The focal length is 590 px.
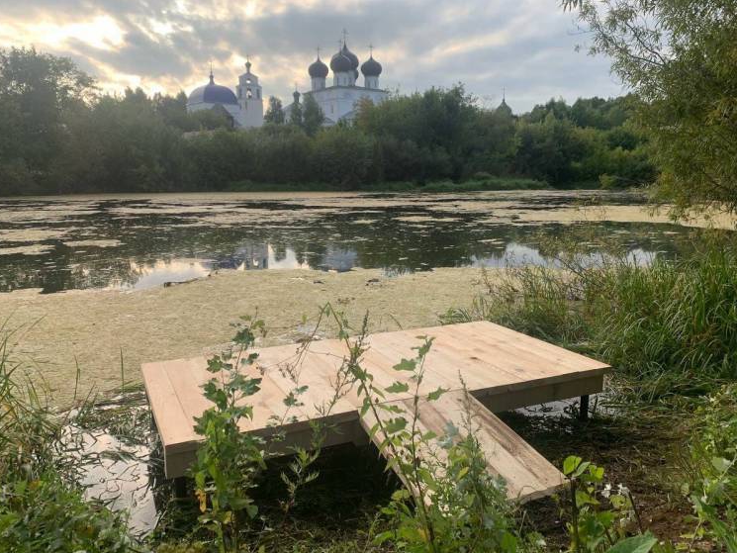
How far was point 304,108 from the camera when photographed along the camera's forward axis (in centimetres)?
4089

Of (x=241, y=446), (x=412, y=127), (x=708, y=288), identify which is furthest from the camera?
(x=412, y=127)

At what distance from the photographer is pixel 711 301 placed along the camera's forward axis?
2.77 m

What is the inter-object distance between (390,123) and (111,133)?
13452mm

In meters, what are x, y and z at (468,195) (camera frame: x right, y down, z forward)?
(3.73, -3.03, 21.94)

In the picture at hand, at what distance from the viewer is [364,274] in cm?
564

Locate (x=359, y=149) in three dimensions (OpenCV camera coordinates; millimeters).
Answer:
(-391, -5613, 26099)

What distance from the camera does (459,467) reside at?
1.03 m

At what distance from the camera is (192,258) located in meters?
6.99

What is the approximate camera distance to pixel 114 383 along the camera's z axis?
2.88 meters

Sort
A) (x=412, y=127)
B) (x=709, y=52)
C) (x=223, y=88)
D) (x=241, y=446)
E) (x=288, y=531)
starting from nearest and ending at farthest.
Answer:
(x=241, y=446) → (x=288, y=531) → (x=709, y=52) → (x=412, y=127) → (x=223, y=88)

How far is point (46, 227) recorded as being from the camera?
10338 mm

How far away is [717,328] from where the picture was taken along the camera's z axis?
2.71 metres

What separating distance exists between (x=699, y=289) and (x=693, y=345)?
0.94ft

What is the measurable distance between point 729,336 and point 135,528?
258cm

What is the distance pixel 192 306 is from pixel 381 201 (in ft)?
46.6

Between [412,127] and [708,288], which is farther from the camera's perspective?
[412,127]

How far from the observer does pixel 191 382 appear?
216 cm

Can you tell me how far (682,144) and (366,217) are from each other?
324 inches

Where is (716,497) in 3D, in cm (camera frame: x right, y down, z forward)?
(79, 50, 133)

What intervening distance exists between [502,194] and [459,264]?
1697 cm

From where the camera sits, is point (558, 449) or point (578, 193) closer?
point (558, 449)

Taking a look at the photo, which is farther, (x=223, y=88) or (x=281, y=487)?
(x=223, y=88)
